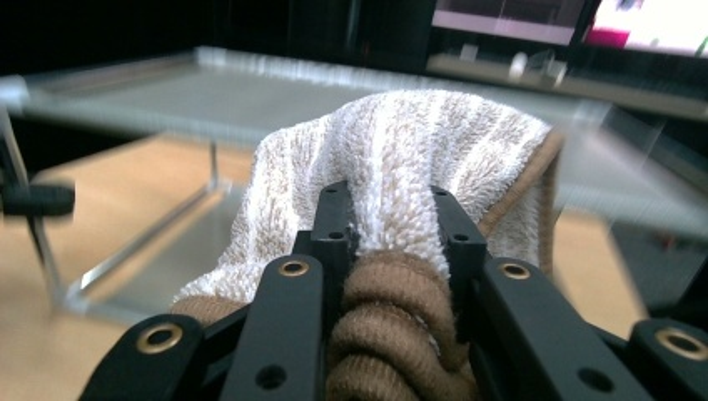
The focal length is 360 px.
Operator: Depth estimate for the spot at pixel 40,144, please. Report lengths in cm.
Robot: 103.7 cm
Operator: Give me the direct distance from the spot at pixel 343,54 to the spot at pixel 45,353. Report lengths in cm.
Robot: 130.3 cm
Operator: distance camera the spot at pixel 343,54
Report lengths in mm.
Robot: 1381 mm
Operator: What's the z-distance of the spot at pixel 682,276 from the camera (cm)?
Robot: 161.2 cm
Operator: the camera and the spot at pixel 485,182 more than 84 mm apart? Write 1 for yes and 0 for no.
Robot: 1
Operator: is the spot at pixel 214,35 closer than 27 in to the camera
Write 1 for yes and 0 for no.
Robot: 0
